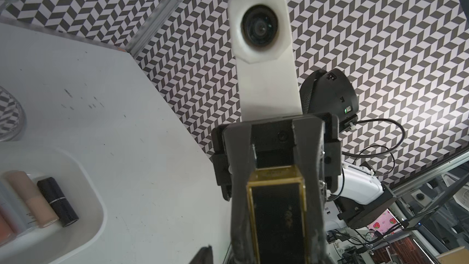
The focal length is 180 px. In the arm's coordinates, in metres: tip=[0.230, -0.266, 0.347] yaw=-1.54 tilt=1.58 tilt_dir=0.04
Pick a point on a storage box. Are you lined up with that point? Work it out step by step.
Storage box: pixel (93, 211)
Spot straight below the gripper: below the image
Offset right in the image ~ -0.064 m
Offset up in the image ~ 0.159 m
Image right, in the arm's axes = (cos(yaw), sin(yaw)) = (cos(-1.54), sin(-1.54)) = (0.031, -1.000)
Image up, in the arm's axes = (-sin(yaw), cos(yaw)) = (1.000, 0.031)
Move = offset right * image right + offset up * image up = -0.064 * (0.031, -1.000) + 0.159 * (1.000, 0.031) = (0.157, 0.069) m
Target = tip + move = (0.230, -0.266) + (0.157, 0.069) = (0.387, -0.197) m
Length of the move = sqrt(0.157**2 + 0.069**2) = 0.171 m
Lined up (within 0.02 m)? 0.171 >= 0.02, so no
